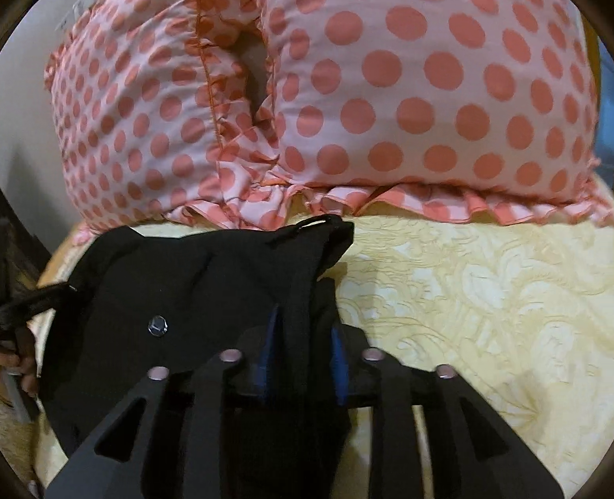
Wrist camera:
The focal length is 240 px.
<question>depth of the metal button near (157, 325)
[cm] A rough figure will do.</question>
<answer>Maybe 13 cm.</answer>
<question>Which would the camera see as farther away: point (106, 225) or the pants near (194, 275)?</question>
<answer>Point (106, 225) sits farther back.</answer>
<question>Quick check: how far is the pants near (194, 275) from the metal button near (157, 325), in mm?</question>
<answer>Straight line: 43 mm.</answer>
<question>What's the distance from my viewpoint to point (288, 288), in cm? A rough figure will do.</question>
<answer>Roughly 13 cm.</answer>
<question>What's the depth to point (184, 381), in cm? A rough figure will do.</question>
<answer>It's 7 cm away.</answer>
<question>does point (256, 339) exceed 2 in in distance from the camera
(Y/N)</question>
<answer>Y.</answer>
